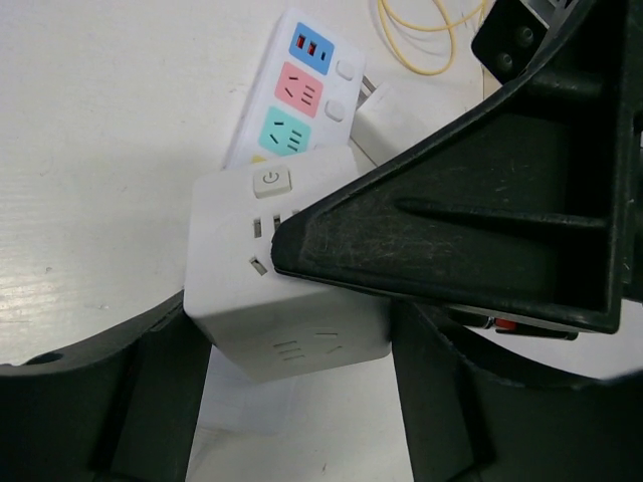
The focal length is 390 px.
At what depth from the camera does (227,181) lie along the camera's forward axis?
0.136 metres

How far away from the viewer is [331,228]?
0.102 meters

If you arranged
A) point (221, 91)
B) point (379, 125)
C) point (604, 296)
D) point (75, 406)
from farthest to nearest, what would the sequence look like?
point (379, 125), point (221, 91), point (604, 296), point (75, 406)

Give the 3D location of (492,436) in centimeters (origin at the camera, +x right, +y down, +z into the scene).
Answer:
(2.7, 3.0, 6.0)

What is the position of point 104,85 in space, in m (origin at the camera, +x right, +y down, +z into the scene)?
(-0.136, -0.100, 0.246)

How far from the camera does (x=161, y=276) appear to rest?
0.780 feet

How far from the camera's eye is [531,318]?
0.285ft

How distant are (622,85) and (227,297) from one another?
11.3cm

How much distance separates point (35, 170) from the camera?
0.217m

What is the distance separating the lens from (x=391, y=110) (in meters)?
0.330

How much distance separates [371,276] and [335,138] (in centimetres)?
21.4

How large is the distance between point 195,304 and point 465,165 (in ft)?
0.275

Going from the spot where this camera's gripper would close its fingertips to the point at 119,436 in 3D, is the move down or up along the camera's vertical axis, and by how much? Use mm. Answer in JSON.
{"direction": "down", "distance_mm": 20}

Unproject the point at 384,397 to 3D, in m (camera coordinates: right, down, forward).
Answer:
(0.049, 0.117, 0.298)

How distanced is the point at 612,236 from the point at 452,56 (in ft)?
1.422

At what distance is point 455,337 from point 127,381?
7.2cm

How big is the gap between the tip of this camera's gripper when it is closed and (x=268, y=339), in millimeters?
27

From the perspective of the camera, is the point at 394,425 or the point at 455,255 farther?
the point at 394,425

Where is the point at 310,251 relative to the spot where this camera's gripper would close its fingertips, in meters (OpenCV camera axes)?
(0.004, -0.016, -0.049)

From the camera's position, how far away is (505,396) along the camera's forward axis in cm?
5.5

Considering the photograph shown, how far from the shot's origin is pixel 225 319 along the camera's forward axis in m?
0.114

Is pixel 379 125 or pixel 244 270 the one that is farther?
pixel 379 125

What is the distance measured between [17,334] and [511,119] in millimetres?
238

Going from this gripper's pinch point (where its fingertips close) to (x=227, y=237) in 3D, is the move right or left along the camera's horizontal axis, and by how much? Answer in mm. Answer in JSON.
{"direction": "left", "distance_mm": 22}

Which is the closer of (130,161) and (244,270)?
(244,270)

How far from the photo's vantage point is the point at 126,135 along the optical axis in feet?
0.808

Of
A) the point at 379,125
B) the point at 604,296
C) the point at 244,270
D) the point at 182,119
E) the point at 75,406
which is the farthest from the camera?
the point at 379,125
